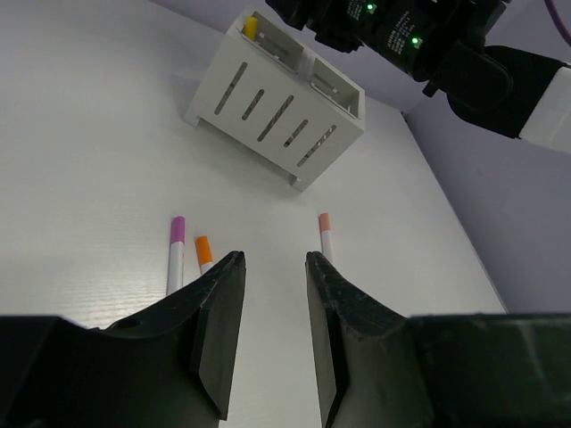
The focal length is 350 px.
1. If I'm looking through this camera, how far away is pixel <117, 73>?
~41.9 centimetres
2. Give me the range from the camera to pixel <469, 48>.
~25.0 centimetres
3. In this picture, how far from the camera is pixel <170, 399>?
~6.4 centimetres
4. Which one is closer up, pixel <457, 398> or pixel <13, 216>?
pixel <457, 398>
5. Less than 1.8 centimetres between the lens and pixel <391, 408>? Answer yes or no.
no
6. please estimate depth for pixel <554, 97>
~24.4 centimetres
